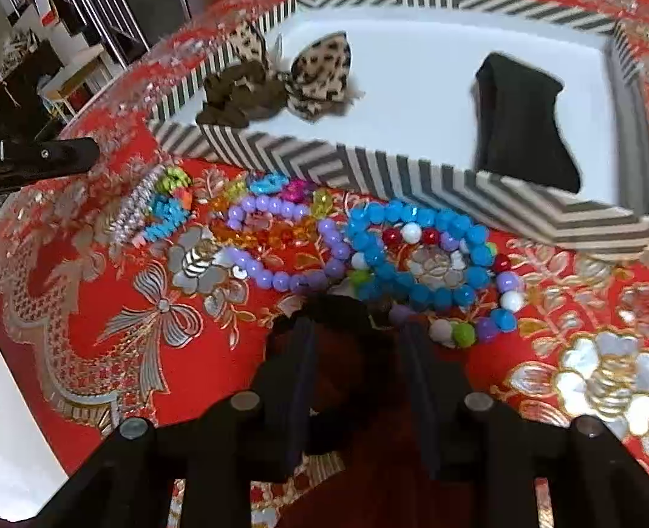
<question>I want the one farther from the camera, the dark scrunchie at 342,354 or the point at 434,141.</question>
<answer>point at 434,141</answer>
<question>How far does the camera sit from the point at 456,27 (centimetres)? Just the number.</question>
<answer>26.9</answer>
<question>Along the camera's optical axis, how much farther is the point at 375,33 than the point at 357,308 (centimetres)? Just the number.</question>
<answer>15.5</answer>
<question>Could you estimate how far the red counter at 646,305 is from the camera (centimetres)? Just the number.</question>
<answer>11.9</answer>
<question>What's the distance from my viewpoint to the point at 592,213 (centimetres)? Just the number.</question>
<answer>11.7</answer>
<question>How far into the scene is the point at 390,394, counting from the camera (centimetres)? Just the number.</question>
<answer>12.2</answer>
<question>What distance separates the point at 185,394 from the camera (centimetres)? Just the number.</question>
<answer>16.3</answer>
